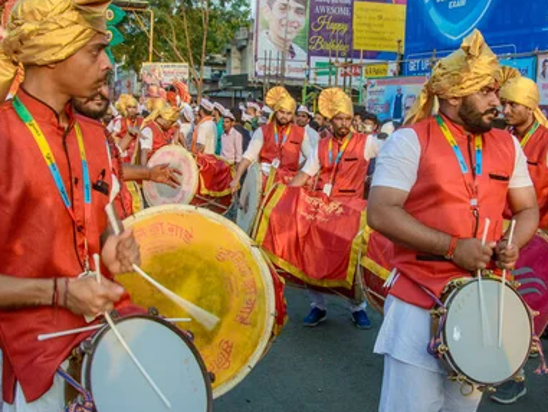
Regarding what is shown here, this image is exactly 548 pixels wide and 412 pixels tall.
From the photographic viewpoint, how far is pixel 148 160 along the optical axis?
398 inches

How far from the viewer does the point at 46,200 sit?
2.40 meters

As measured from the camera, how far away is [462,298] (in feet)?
10.1

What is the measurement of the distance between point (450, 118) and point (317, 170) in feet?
14.1

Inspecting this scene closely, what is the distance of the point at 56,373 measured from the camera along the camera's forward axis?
240 centimetres

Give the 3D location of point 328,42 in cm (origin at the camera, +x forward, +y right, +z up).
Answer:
(3538, 265, 793)

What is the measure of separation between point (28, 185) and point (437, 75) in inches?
74.5

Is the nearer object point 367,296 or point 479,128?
point 479,128

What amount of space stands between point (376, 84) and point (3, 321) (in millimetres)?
15286

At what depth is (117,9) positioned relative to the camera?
11.2 ft

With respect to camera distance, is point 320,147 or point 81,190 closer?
point 81,190

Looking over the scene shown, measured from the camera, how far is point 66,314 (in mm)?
2421

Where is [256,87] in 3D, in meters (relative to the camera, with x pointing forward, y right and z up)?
(35.25, -0.82, 5.70)

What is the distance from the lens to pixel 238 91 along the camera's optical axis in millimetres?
44346

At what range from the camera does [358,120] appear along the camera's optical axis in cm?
1376

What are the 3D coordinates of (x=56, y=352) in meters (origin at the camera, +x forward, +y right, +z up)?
(2.40, -0.69, -0.46)

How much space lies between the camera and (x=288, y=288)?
8846 millimetres

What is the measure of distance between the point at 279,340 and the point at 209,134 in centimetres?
945

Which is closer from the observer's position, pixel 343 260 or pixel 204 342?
pixel 204 342

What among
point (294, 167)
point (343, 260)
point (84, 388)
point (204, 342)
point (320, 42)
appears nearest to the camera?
point (84, 388)

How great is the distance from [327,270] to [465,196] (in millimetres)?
3628

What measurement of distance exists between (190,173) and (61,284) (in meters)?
7.36

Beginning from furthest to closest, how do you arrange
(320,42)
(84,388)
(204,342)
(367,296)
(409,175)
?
1. (320,42)
2. (367,296)
3. (204,342)
4. (409,175)
5. (84,388)
